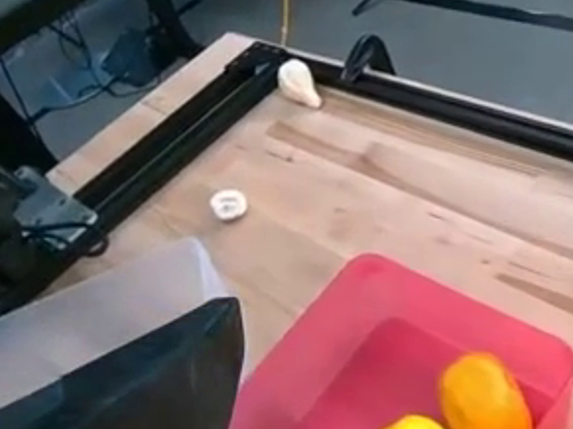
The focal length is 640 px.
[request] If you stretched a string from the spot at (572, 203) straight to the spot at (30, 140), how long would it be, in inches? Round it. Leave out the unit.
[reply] 32
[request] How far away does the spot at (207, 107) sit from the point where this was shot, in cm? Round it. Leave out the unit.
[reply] 82
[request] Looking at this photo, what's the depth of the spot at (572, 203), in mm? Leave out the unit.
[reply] 507
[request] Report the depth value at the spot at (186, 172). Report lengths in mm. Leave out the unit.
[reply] 764
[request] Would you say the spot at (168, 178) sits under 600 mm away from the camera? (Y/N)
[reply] N
